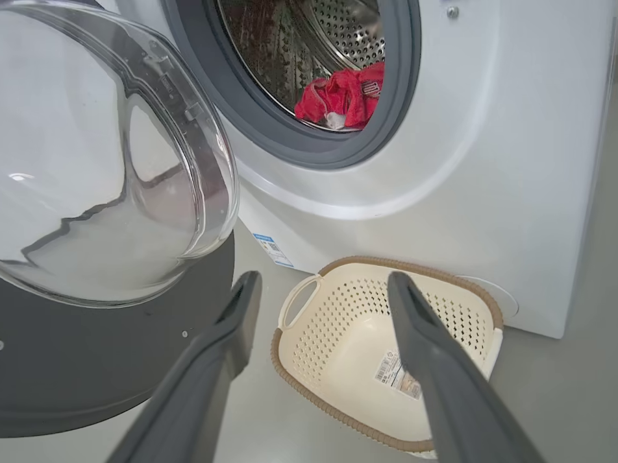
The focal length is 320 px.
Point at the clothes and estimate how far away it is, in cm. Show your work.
Position in the image: (346, 93)
Endpoints: (338, 130), (340, 71)
Size in pixels = sqrt((340 - 338)**2 + (130 - 71)**2) = 59 px
True size ~ 9.1 cm
Depth = focal length * true size / size in pixels = 320 * 9.1 / 59 = 49.4 cm
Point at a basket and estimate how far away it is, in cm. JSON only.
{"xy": [315, 397], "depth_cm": 41.4}
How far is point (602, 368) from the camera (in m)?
0.431
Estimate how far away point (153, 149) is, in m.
0.292
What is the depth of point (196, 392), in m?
0.067
